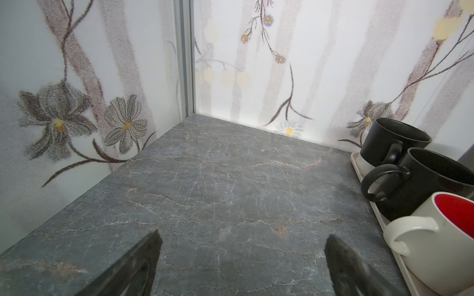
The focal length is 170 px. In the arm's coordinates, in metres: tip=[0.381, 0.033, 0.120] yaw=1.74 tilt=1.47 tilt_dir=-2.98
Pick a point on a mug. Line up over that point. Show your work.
Mug: at (432, 236)
Spot straight below the gripper: below the image
Error right in the image: about 0.220 m
Error up in the image: about 0.050 m
Image right, in the arm's axes = (cos(yaw), sin(yaw)) = (cos(1.74), sin(1.74)) = (-0.168, 0.986)
Image up, in the arm's axes = (-sin(yaw), cos(yaw)) = (-0.986, -0.168)
Move = error right * image right + error up * image up = 0.220 * (-0.168, 0.986) + 0.050 * (-0.986, -0.168) = (-0.086, 0.209) m
Goal = tip + move = (0.381, 0.033) + (-0.086, 0.209) = (0.295, 0.242) m
Length of the move = sqrt((-0.086)^2 + 0.209^2) = 0.226 m
Lined up before moving (within 0.02 m)? 0.226 >= 0.02, so no
